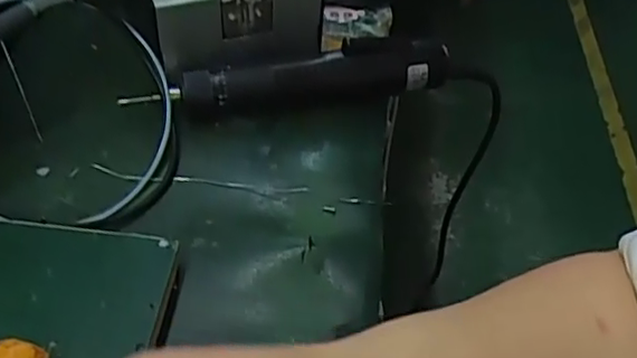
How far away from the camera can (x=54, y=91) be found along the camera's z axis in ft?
1.52

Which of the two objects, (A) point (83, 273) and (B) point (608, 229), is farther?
(B) point (608, 229)

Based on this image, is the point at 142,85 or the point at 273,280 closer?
the point at 273,280

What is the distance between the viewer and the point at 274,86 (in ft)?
1.57

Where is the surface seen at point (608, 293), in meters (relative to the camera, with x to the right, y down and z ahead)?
(0.141, 0.056, 0.326)

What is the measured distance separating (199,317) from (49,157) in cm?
15.8

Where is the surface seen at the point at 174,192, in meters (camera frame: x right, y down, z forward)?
(-0.093, 0.009, 0.434)

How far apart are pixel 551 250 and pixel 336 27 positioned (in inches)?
40.92

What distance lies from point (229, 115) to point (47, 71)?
0.13 metres

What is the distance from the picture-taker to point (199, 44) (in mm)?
458

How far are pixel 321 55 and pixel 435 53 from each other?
8.7cm

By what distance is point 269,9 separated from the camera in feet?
1.55

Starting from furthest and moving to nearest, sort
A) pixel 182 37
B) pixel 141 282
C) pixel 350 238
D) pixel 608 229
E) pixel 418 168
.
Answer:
pixel 608 229, pixel 418 168, pixel 182 37, pixel 350 238, pixel 141 282

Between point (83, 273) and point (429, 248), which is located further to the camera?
point (429, 248)

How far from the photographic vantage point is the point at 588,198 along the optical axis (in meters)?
1.49

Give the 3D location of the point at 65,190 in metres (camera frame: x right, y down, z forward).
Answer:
(-0.159, 0.007, 0.423)

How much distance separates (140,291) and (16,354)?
0.233 feet

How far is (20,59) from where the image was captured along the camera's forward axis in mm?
461

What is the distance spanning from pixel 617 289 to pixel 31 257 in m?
0.30

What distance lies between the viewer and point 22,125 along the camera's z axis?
0.45m

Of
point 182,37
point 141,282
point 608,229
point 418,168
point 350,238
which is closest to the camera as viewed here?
point 141,282

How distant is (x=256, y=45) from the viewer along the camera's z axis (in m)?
0.48

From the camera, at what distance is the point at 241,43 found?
477mm
